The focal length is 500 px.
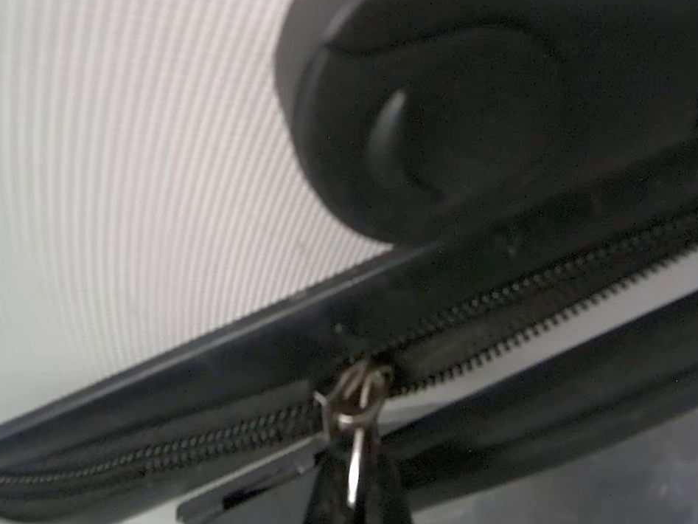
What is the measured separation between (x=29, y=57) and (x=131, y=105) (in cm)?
1.2

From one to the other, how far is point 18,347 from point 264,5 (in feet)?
0.225

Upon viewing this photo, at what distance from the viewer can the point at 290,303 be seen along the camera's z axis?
85mm

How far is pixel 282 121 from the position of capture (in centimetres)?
6.0

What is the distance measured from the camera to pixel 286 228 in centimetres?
7.3

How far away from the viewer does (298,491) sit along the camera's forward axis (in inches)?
4.55

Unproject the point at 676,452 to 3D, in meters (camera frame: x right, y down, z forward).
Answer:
(0.098, 0.053, 0.157)

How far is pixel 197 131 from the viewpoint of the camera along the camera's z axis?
6.1cm

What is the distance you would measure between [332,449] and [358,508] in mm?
12

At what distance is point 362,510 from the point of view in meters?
0.088

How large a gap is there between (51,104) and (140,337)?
0.136 feet

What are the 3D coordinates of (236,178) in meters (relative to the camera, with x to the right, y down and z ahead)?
(-0.015, -0.011, 0.066)

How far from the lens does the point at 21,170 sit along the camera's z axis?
0.061 meters

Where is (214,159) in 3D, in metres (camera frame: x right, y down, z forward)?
(-0.018, -0.013, 0.064)

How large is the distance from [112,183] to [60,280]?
0.065ft

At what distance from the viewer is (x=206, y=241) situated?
73 millimetres

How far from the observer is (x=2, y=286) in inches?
2.91

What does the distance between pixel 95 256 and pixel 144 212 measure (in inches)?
0.44
